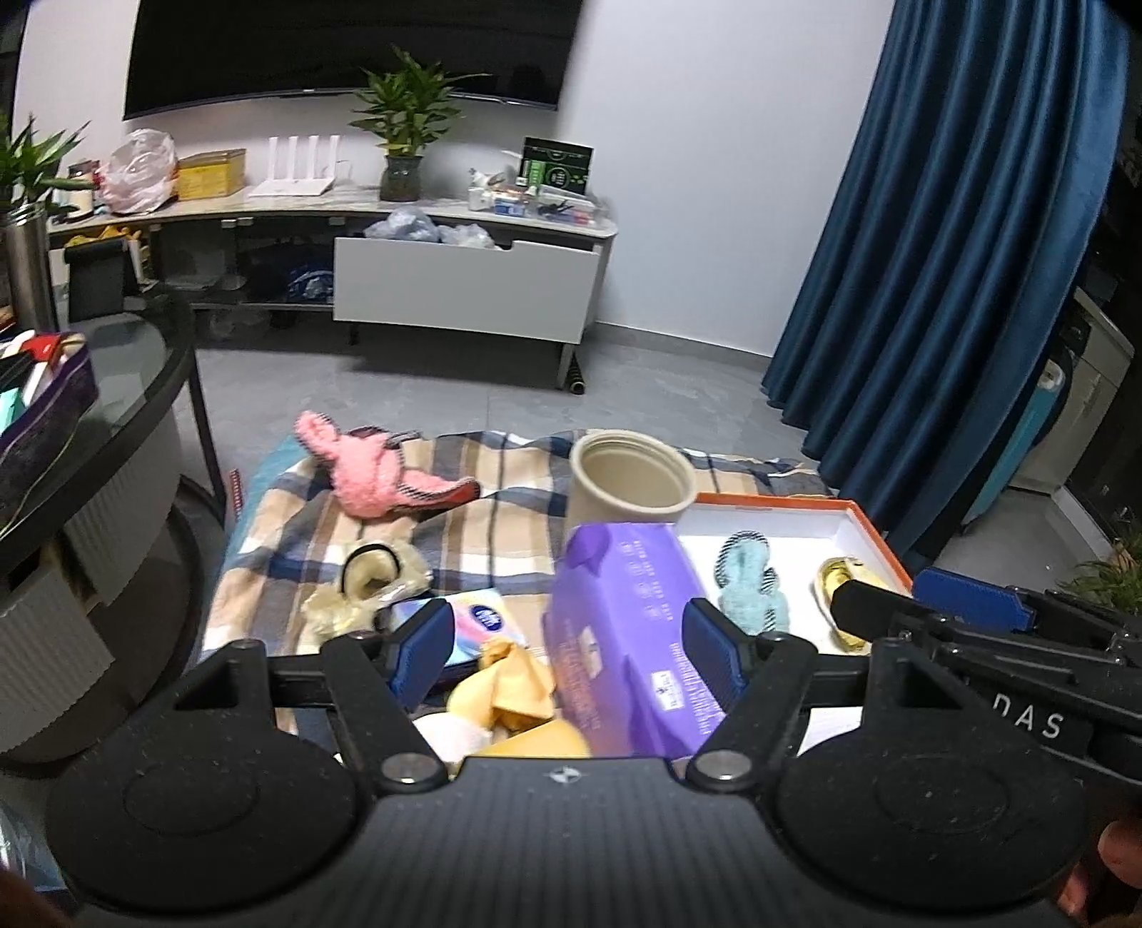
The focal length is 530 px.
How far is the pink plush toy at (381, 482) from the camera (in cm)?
42.8
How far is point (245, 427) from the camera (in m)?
1.085
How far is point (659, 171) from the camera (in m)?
1.416
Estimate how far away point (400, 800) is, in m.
0.053
